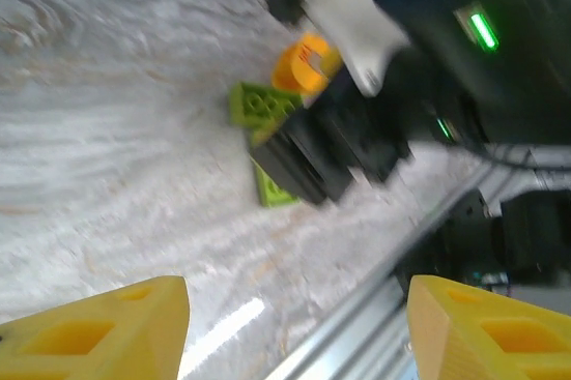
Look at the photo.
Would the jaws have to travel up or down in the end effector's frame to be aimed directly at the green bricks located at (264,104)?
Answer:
down
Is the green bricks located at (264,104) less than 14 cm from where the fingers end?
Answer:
no
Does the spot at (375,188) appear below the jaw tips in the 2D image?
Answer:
no
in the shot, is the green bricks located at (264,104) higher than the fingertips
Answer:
yes
